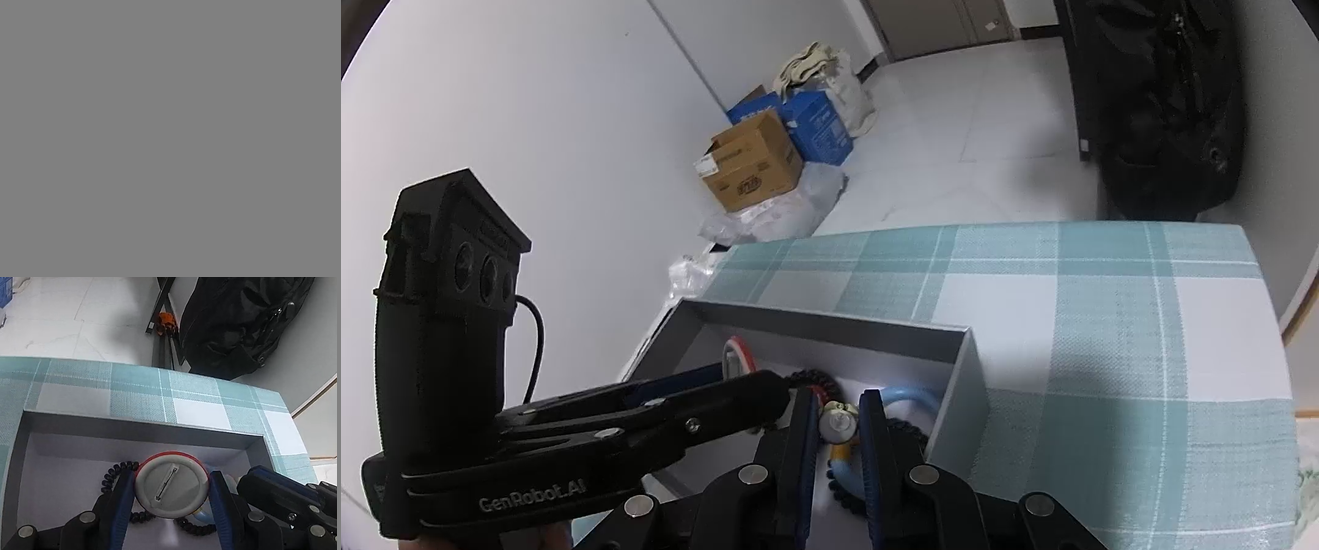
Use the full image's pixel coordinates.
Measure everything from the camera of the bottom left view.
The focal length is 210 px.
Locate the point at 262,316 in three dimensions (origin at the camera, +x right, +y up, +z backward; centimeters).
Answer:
(18.2, 19.1, -35.4)

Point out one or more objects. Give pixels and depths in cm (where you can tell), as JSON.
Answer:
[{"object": "black bead bracelet", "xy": [115, 472]}, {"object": "grey box", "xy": [136, 425], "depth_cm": 13.3}, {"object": "round red-rimmed pin badge", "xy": [170, 486], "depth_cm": 10.7}, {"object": "black bag", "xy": [250, 293], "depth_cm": 33.2}]

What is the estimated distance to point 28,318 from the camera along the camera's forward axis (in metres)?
0.828

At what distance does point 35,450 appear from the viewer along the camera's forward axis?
0.445 feet

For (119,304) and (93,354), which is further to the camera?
(119,304)

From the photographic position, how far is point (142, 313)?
1.177 metres

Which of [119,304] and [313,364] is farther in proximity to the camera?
[119,304]

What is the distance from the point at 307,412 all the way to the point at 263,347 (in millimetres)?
178

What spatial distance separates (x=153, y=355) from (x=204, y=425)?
31.27 inches

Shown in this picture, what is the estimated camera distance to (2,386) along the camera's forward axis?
0.549ft

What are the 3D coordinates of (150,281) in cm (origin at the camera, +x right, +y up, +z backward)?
(-15.5, 115.8, -159.2)

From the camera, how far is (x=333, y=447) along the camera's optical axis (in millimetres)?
710

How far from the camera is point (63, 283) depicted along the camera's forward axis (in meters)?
1.126

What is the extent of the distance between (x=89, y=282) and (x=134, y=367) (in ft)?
4.703

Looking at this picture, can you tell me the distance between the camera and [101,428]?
0.429ft

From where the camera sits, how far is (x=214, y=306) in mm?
411

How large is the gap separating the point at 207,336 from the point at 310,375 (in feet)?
0.777

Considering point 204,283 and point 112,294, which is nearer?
point 204,283
